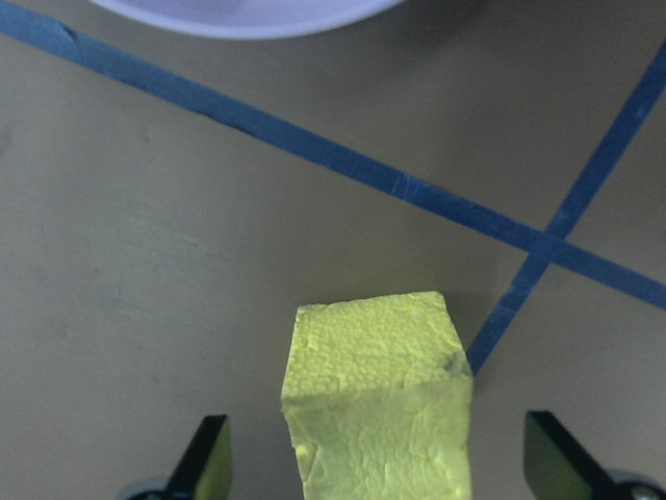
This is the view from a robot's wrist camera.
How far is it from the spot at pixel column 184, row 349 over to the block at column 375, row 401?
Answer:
99 mm.
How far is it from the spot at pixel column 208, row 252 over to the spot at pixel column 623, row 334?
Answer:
179 mm.
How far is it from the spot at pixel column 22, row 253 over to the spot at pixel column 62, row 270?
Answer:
16 mm.
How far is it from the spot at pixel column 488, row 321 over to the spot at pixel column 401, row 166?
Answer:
78 mm.
